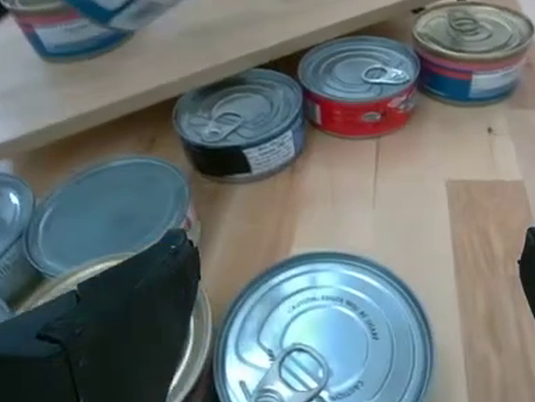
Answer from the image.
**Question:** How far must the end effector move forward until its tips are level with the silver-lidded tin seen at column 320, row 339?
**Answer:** 51 mm ahead.

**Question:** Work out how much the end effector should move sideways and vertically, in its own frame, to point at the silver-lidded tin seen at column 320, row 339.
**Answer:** You'd move 9 mm left and 68 mm down.

